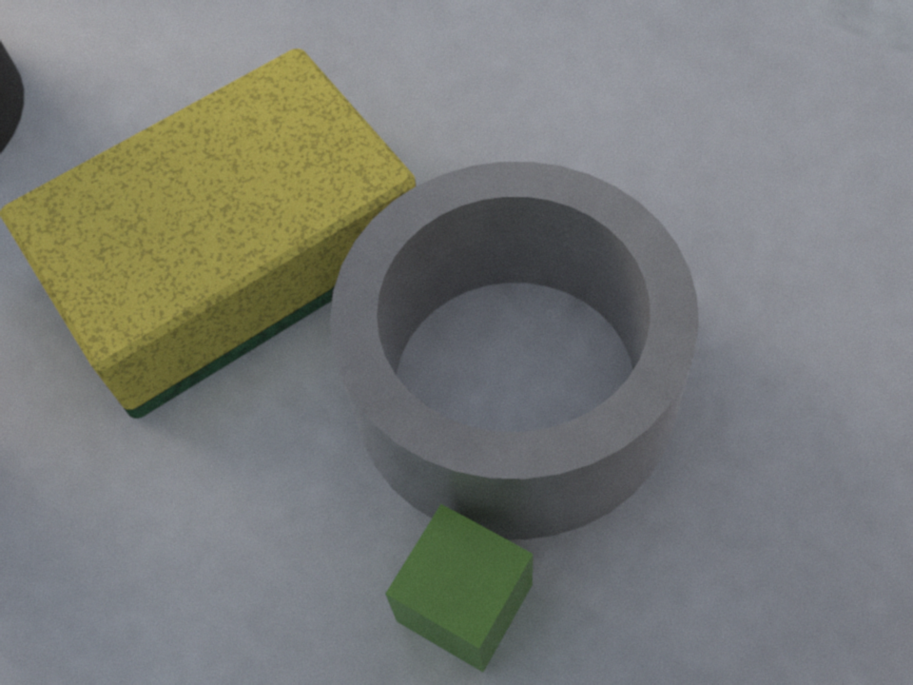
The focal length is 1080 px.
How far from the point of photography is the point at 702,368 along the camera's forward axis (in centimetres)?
34.2

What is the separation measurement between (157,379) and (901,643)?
229 millimetres

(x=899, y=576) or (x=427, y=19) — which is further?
(x=427, y=19)

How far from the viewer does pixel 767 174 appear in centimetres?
37.7

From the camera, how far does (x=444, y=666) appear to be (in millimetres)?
302

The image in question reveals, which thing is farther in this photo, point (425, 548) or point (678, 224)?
point (678, 224)

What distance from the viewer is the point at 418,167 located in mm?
387

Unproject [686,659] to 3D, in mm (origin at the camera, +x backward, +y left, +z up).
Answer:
(-299, -63, -88)

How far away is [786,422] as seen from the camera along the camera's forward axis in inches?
13.06

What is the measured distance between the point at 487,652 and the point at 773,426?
0.11 m

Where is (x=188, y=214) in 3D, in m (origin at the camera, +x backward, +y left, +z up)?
(-0.338, 0.083, 0.040)

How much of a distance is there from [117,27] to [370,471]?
0.22m

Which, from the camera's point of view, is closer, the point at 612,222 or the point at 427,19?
the point at 612,222

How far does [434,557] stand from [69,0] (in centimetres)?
28.9

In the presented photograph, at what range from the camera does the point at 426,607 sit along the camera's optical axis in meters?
0.28

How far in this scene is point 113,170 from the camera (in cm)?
34.8

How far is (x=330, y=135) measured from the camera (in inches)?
13.77

